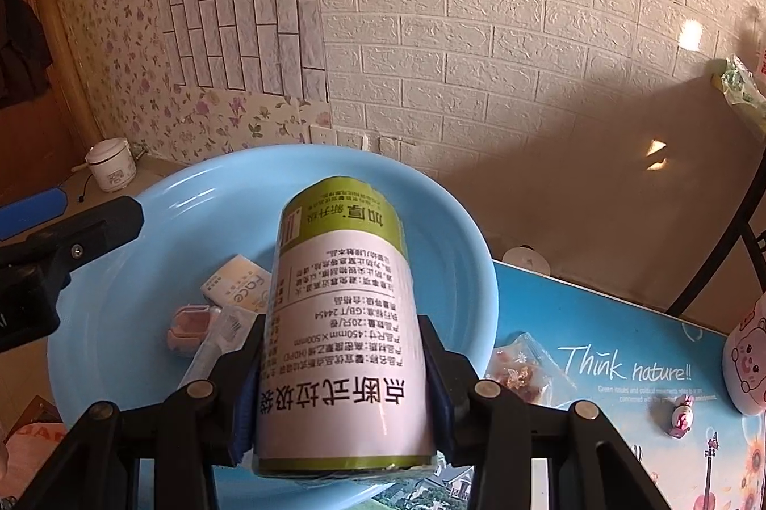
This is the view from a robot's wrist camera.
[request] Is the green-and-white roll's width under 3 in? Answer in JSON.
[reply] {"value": true}
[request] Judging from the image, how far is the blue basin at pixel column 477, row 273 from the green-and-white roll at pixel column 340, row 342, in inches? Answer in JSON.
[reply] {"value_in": 4.0}
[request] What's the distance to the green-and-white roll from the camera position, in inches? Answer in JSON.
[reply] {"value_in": 3.2}
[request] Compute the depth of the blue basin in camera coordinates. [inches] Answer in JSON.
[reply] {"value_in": 6.3}
